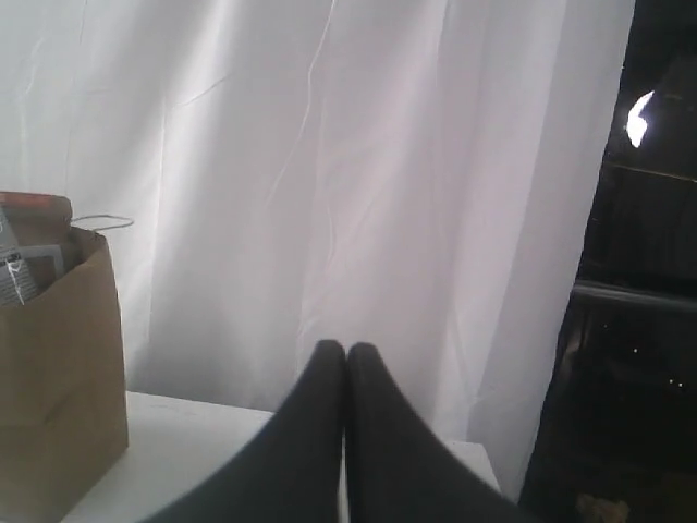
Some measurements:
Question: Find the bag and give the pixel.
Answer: (x=54, y=381)

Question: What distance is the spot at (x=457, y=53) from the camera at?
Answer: The spot at (x=457, y=53) lies at roughly 78.0 centimeters from the camera.

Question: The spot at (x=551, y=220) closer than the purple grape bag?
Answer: No purple grape bag in view, so I can't say.

